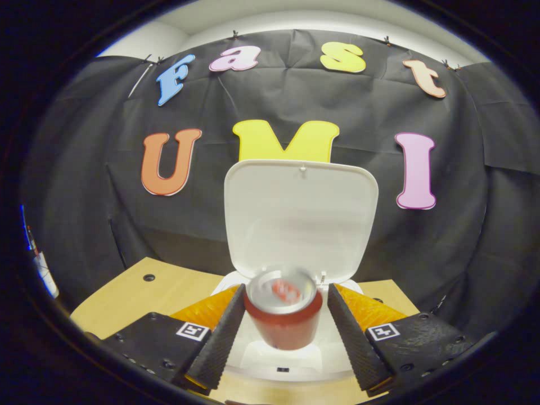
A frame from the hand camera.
- Less than 0.06 meters from the camera: is that where the surface at (222, 316) is? (Y/N)
- N
- am i right that the surface at (259, 282) is further from camera than the can at pixel (283, 318)
(Y/N)
- Y
- what depth is the surface at (174, 162) at
Round it. Tell me briefly.
- Depth: 0.63 meters.
- What is the Euclidean distance between the can at pixel (283, 318) and the surface at (308, 200)? Round it. Tell me briefly.
- Close to 0.16 meters.
- What's the camera depth reading for the surface at (308, 200)? Round it. Tell me briefly.
- Looks like 0.22 meters.
- Tell me the distance from the viewpoint to the surface at (174, 156). Round it. Answer in a sentence.
- The camera is 0.63 meters from the surface at (174, 156).
- If I drew a straight line from the surface at (411, 198) to the surface at (174, 162), how long would it be? Round it. Tell me briefly.
- approx 0.88 meters
